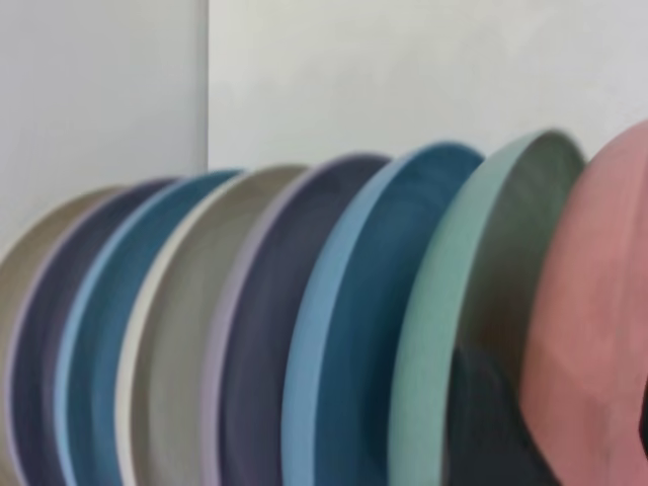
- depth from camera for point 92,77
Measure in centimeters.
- The depth is 43.2 centimeters.
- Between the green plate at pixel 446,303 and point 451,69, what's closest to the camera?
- That would be the green plate at pixel 446,303.
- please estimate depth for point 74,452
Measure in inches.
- I'd say 9.3 inches.
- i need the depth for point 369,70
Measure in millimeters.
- Somewhere near 400 millimeters.
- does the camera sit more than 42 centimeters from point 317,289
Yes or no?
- no
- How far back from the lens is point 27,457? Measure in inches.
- Looks like 10.1 inches.
